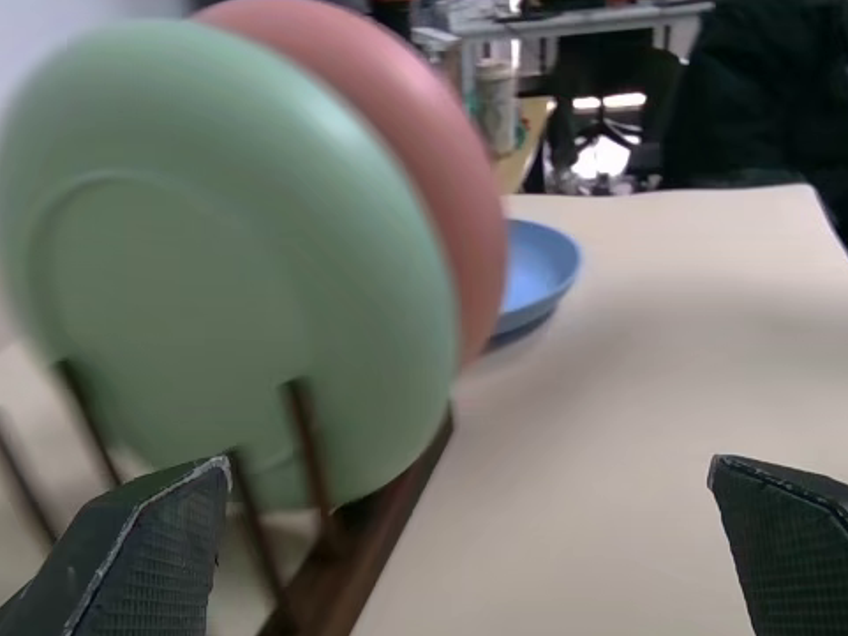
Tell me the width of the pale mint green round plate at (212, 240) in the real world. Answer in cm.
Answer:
17.5 centimetres
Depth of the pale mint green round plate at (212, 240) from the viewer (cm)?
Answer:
21.5 centimetres
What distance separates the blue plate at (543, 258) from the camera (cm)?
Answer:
48.7 centimetres
